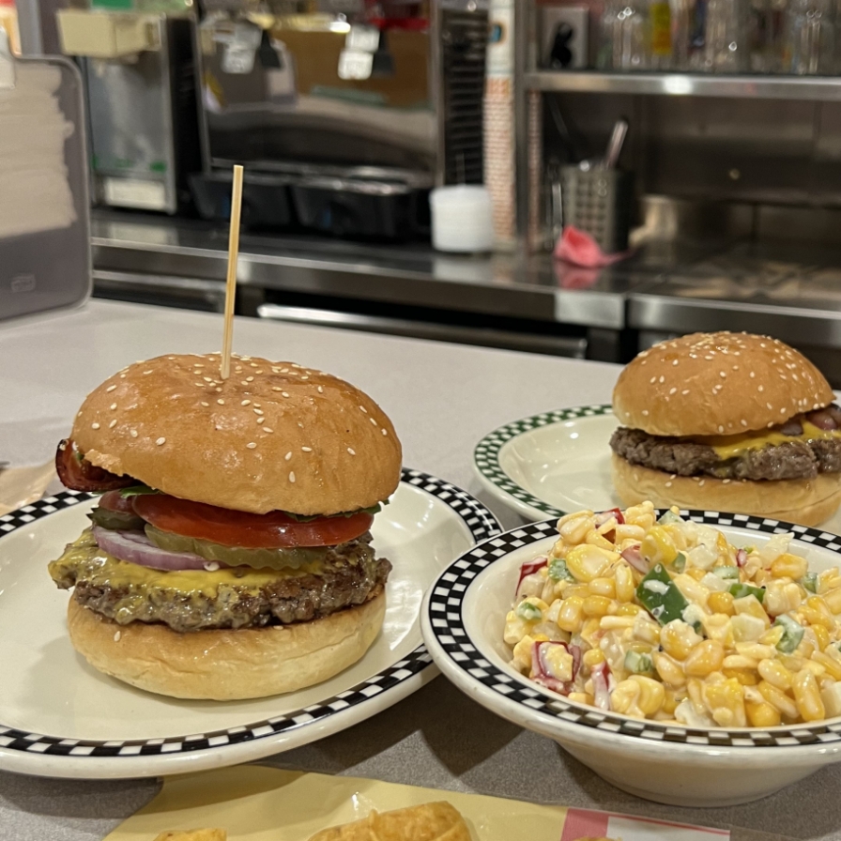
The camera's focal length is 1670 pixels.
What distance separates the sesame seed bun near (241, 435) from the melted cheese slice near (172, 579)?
Roughly 0.056 meters.
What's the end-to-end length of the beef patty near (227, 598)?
Roughly 0.113 meters.
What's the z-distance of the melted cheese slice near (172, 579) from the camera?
Roughly 0.582 meters.
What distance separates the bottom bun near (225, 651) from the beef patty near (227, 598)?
Roughly 0.019 meters.
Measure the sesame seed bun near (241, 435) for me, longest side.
Roughly 0.113 meters.
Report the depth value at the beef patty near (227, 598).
Roughly 0.573 meters.
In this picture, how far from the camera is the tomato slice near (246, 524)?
Roughly 0.579 meters.
